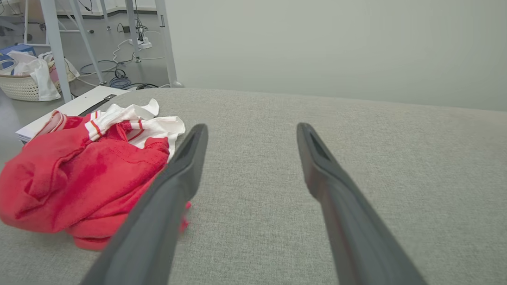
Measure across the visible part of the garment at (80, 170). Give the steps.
True span ≈ 16.3 cm
Endpoints: (36, 231), (127, 107)
Span in pixels = √((127 − 36)² + (231 − 107)²) = 154 px
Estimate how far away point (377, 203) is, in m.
0.245
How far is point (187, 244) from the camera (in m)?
0.212
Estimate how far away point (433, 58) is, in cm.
58.1
